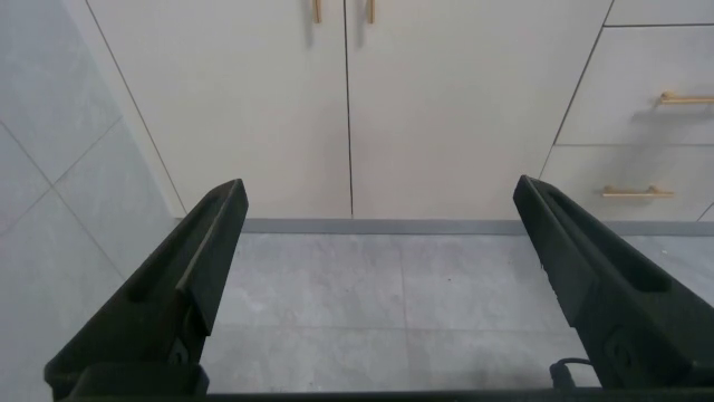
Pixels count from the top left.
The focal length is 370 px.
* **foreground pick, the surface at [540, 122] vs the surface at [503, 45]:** The surface at [503, 45]
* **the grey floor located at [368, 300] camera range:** 88.7 cm
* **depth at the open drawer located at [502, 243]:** Not in frame
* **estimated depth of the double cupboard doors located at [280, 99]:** 69.7 cm
